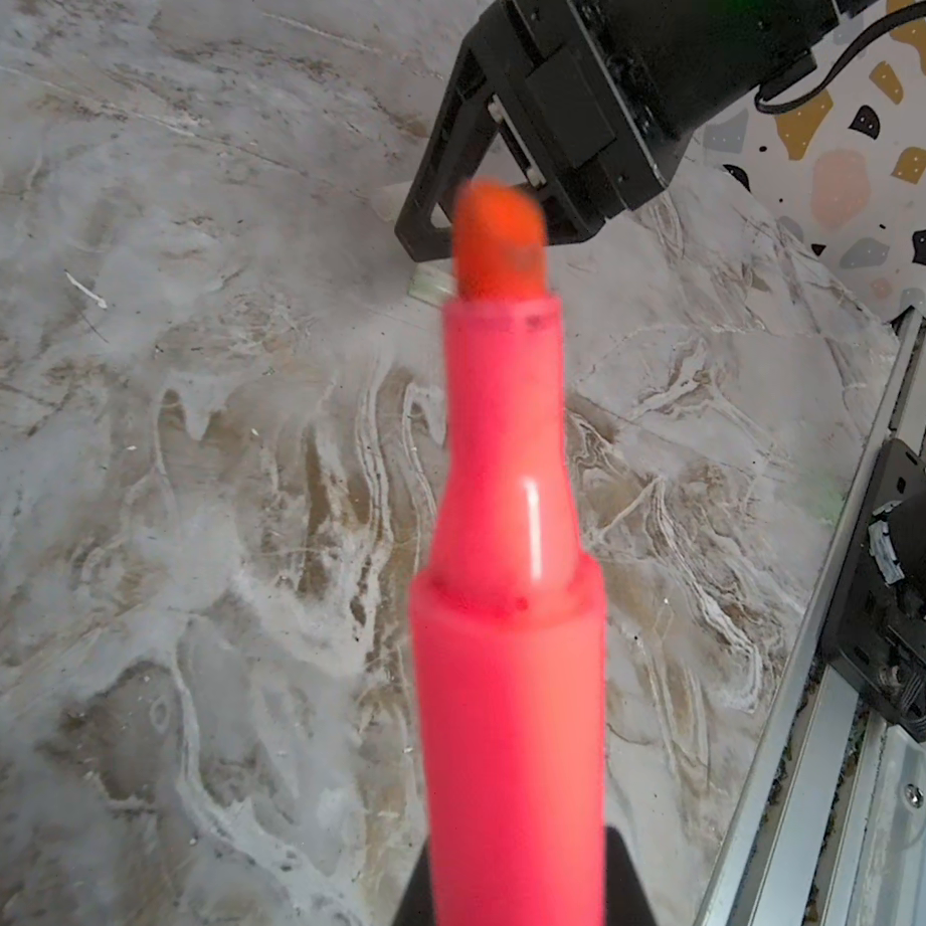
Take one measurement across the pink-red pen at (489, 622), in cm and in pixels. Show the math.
Real span ≈ 1.5 cm
Edges: (411, 622), (606, 622)
Span in the image = 606 - 411 = 195 px
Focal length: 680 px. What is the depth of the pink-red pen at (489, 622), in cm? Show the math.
Depth = focal length · real span / span in the image = 680 · 1.5 / 195 = 5.2 cm
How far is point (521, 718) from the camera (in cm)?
5.1
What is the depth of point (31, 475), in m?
0.211
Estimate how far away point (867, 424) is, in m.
0.477
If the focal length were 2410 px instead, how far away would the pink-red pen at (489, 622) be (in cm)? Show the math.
Depth = focal length · real span / span in the image = 2410 · 1.5 / 195 = 18.5 cm
